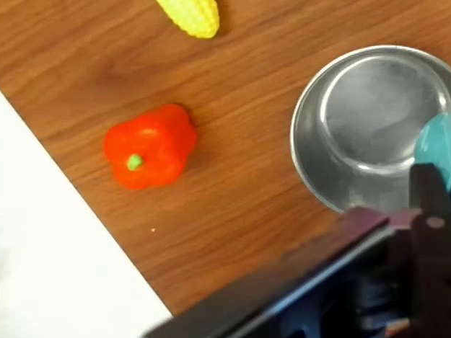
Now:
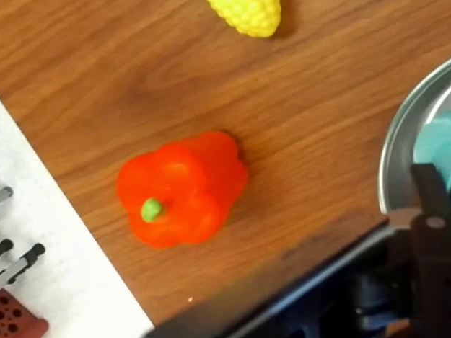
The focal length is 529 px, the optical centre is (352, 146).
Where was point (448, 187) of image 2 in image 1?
on the gripper
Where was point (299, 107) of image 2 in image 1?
[234, 86]
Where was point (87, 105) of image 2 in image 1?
[67, 84]
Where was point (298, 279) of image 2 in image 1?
on the gripper
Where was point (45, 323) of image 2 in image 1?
out of view
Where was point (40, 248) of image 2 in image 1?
out of view
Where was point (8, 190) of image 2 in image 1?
out of view
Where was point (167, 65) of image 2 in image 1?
[132, 55]
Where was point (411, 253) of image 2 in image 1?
on the gripper
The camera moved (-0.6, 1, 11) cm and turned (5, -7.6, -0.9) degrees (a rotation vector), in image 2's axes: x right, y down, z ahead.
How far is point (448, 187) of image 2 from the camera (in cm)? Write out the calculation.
Same point in image 1: it moves with the camera, so can't triangulate
Depth by eye ≈ 15.2 cm
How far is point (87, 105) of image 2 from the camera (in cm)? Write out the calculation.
Same point in image 1: (67, 84)
Lens distortion: small
Corrected for the turn = (67, 84) rotated by (-5, 7.6, 0.9) degrees = (154, 129)
Shift in x = 154 - 87 = 67 px
Pixels from centre = 154 - 352 = -198 px
Depth = (focal length × move right - pixels from centre × move ahead) / shift = (529 × (-0.6) - (-198) × 11) / 67 = (-317.4 - (-2178)) / 67 = 1860.6 / 67 = 27.8 cm
